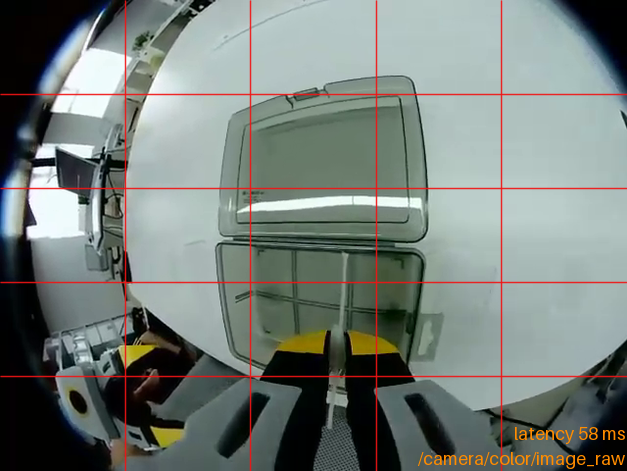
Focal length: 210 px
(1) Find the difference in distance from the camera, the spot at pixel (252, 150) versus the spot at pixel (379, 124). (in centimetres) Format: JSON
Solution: {"estimate_cm": 3.4}
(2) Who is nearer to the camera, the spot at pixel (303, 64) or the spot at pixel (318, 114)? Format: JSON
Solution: {"estimate": "spot at pixel (318, 114)"}
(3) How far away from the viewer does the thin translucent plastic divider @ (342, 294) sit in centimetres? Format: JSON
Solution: {"estimate_cm": 16.9}
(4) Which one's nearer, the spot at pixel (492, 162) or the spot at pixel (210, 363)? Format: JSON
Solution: {"estimate": "spot at pixel (492, 162)"}
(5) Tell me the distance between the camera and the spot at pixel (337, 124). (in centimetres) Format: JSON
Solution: {"estimate_cm": 14.2}
